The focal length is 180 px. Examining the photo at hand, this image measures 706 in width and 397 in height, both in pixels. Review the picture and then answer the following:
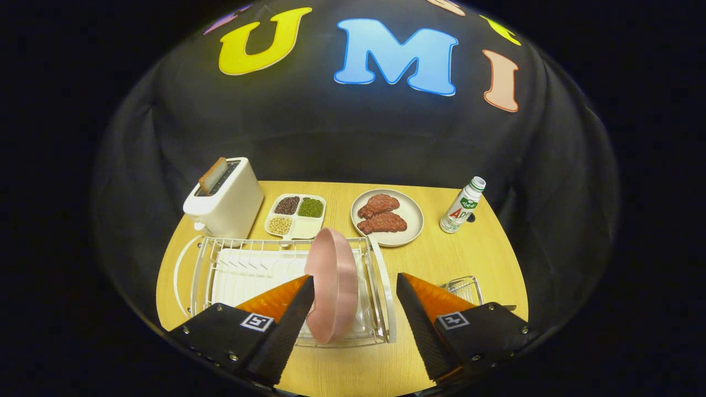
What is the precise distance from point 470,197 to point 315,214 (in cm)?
38.4

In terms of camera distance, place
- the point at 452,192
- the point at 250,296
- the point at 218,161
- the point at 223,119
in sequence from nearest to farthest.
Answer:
the point at 250,296, the point at 218,161, the point at 223,119, the point at 452,192

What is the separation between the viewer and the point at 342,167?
57.5cm

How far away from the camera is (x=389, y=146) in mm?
519

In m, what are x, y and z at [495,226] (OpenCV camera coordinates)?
(0.458, 0.082, 0.476)

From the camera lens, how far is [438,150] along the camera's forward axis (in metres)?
0.523

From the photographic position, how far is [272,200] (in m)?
0.509

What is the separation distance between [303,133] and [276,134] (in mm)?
85

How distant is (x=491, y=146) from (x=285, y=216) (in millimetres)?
732

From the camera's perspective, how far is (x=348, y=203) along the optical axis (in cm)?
51.7

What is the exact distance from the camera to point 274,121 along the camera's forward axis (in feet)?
1.410

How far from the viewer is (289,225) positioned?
429 mm

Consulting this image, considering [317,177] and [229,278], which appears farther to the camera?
[317,177]

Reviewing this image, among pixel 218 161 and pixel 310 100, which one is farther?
pixel 310 100

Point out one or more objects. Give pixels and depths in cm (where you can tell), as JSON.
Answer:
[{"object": "bottle", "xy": [462, 205], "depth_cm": 37.9}, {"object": "wire dish rack", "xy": [231, 264]}, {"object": "pink plate", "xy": [332, 286]}, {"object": "toaster", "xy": [223, 201], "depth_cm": 30.3}, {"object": "small wire basket", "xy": [463, 288]}]

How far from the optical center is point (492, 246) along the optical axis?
1.376 feet

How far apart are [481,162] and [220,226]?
0.834m

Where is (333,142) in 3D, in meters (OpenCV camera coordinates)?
(-0.072, -0.214, 0.503)
